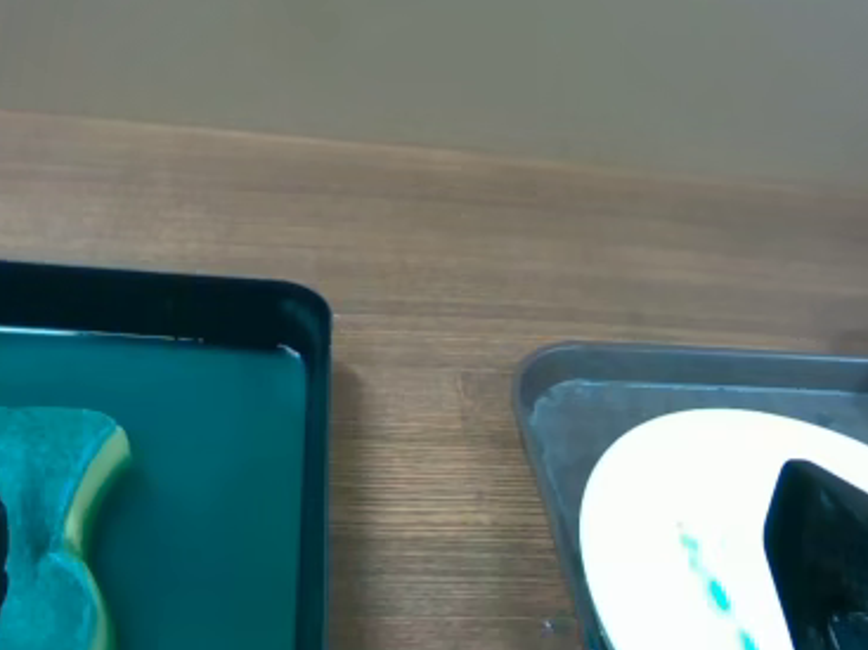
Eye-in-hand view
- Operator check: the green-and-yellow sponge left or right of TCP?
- Left.
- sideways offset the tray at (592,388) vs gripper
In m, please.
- 0.103 metres to the right.
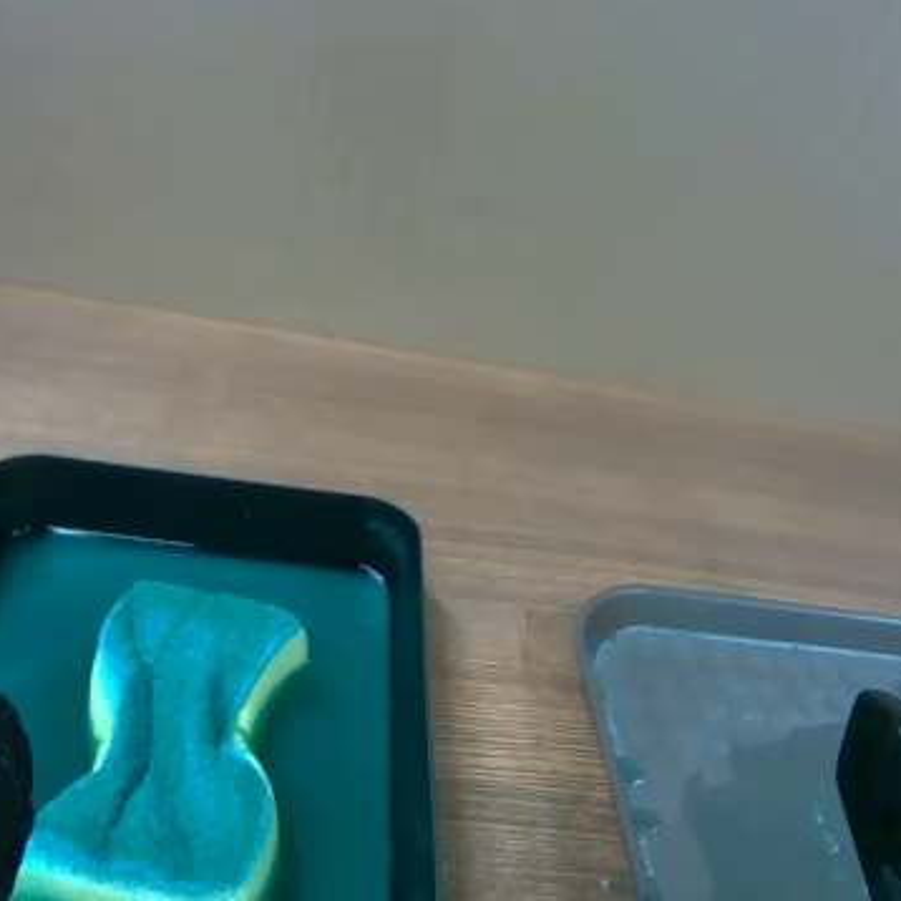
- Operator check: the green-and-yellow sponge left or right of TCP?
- Left.
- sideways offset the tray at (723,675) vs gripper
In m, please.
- 0.130 metres to the right.
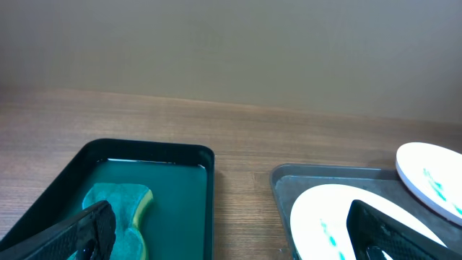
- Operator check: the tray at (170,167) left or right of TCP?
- Left.
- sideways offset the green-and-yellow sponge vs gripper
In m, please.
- 0.118 metres to the left.
